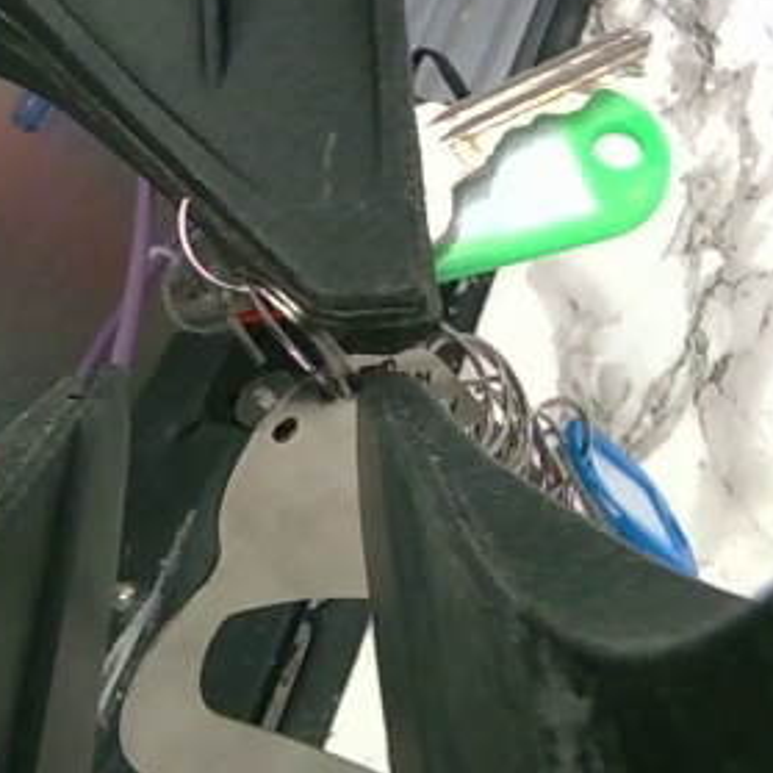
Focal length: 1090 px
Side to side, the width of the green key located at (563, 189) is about 0.016 metres.
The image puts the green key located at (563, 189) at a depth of 0.131 metres.
